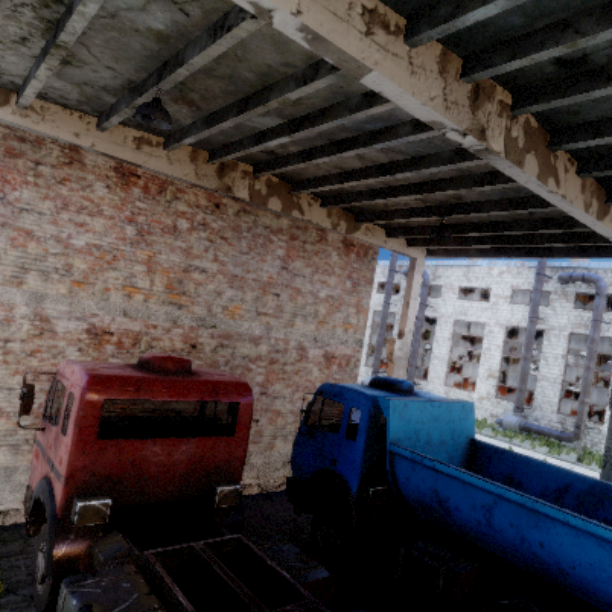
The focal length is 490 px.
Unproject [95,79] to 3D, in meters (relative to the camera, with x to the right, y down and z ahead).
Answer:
(-3.26, -3.56, 8.38)

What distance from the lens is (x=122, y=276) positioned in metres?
11.4

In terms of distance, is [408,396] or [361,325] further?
[361,325]

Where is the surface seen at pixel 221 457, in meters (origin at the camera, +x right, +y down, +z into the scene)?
(-1.42, 2.66, 8.65)

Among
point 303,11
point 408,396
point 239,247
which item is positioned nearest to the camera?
point 303,11

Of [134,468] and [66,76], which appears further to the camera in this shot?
[66,76]

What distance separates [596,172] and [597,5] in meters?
3.49

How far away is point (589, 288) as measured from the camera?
27.9m

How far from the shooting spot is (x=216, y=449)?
860 centimetres

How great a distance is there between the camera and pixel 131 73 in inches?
311

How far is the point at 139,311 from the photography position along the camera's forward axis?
11616 millimetres

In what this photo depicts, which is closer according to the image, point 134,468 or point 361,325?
point 134,468

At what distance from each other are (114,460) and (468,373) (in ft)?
155

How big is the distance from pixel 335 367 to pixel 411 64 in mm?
10738

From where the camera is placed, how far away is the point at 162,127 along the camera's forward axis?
7.83m

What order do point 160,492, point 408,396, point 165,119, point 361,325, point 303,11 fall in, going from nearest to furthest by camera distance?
point 303,11 < point 165,119 < point 160,492 < point 408,396 < point 361,325

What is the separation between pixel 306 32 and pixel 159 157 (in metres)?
6.99

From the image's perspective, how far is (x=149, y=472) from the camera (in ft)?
26.2

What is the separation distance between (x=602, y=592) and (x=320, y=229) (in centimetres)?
1092

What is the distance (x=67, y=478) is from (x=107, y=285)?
16.1ft

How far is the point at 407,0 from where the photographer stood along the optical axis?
4.94m

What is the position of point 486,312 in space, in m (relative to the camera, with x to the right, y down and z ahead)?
(13.07, 0.52, 33.67)

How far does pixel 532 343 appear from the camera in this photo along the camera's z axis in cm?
2934
